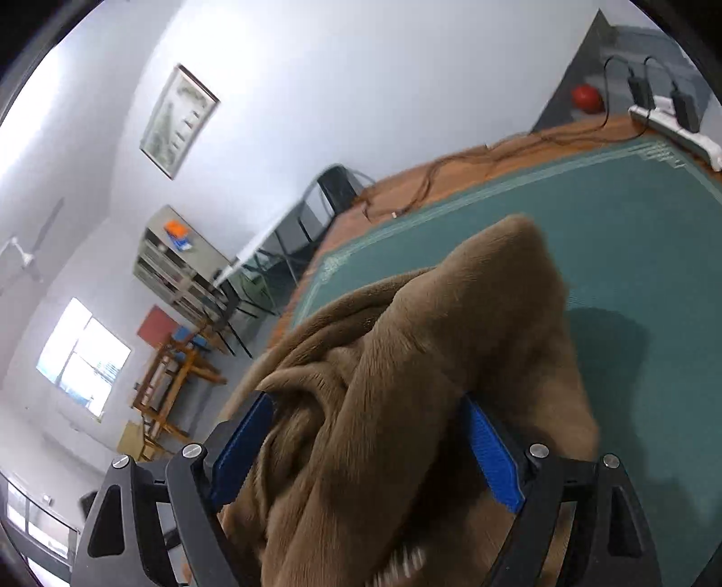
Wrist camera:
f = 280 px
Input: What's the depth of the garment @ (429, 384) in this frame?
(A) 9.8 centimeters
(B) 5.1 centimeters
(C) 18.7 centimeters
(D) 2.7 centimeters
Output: A
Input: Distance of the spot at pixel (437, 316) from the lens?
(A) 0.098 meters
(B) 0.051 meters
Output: A
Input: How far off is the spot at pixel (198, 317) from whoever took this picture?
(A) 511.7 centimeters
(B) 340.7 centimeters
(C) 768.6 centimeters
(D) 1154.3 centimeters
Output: B
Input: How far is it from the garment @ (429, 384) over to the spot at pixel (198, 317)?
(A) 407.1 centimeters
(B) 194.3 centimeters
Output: A
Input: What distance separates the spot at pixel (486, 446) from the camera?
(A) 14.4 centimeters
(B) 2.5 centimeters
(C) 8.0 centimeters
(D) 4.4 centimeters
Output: C
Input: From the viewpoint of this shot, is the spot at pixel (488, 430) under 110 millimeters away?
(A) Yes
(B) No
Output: A
